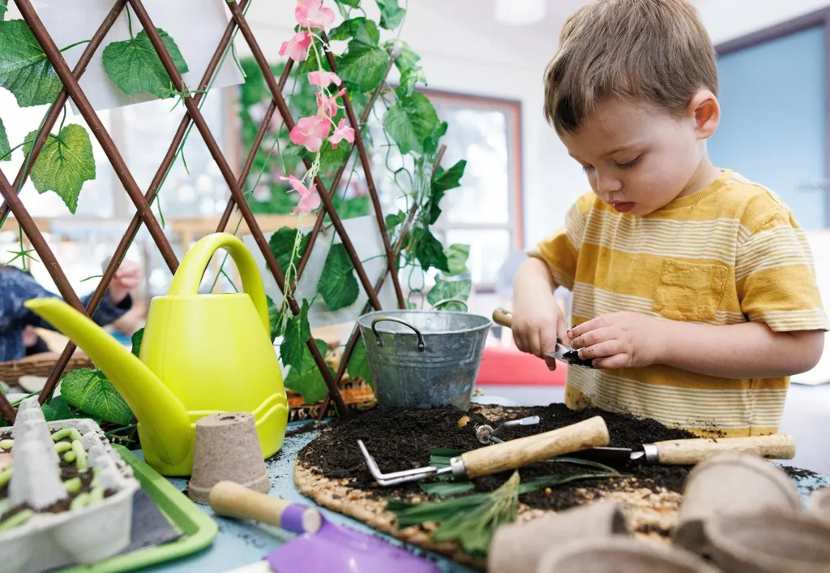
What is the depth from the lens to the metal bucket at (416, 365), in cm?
72.1
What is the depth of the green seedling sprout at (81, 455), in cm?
48.8
